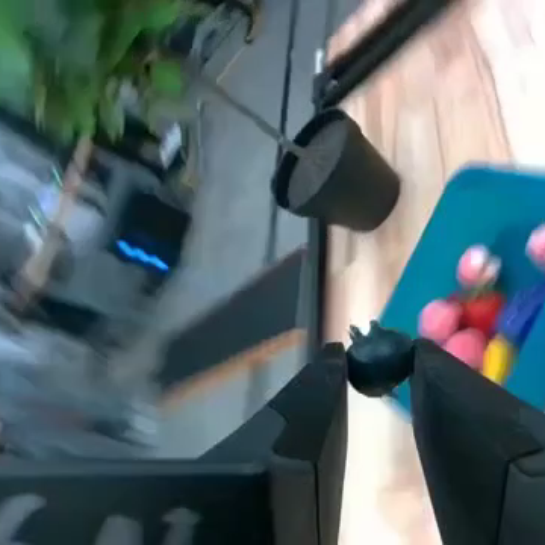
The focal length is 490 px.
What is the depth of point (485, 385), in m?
0.081
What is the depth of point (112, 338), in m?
3.684
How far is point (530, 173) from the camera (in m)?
0.334
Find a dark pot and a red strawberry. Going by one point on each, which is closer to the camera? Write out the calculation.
Dark pot: at (341, 189), depth ≈ 49.0 cm
Red strawberry: at (482, 308), depth ≈ 36.8 cm
Comparison: 36.8 < 49.0
Closer: red strawberry
